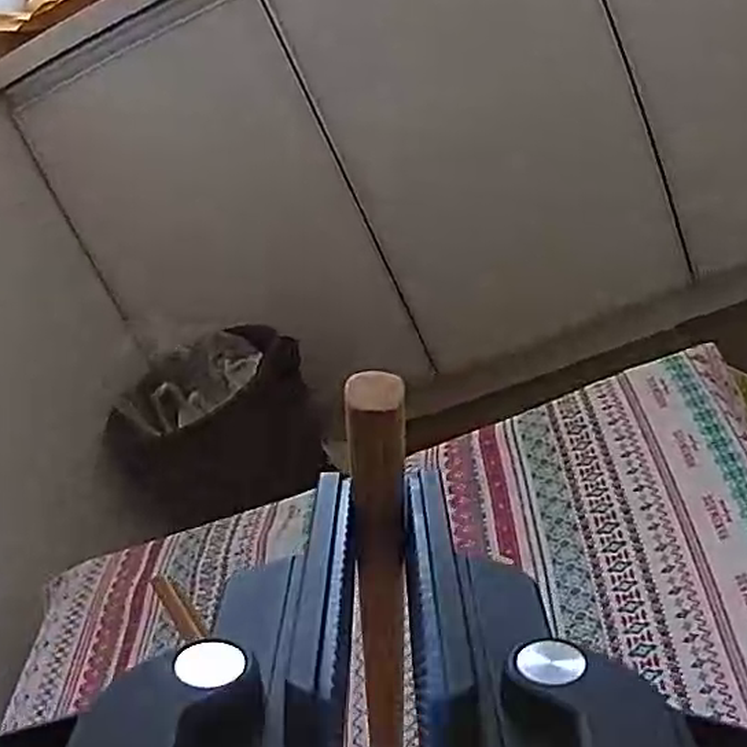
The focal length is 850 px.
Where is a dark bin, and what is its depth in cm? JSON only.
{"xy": [256, 453], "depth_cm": 99.2}
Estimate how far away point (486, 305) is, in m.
1.160
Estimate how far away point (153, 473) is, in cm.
100.4
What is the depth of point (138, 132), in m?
1.072
